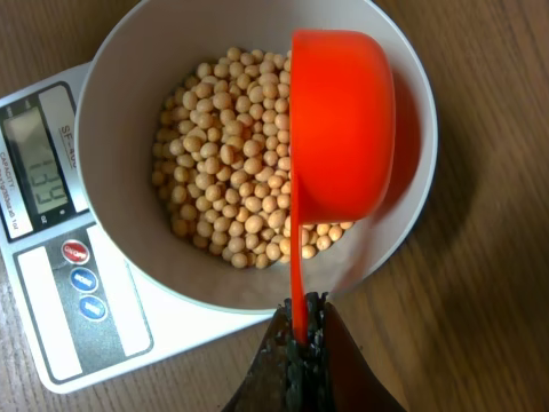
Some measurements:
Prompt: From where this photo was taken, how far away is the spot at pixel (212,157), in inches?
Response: Roughly 6.1 inches.

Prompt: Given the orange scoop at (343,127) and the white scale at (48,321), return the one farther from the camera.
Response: The white scale is further.

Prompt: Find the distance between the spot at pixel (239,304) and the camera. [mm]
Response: Approximately 119 millimetres.

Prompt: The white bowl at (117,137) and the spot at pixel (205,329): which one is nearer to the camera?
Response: The white bowl at (117,137) is nearer the lens.

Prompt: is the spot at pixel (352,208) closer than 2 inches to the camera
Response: no

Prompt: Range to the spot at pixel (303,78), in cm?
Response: It's roughly 10.9 centimetres from the lens.

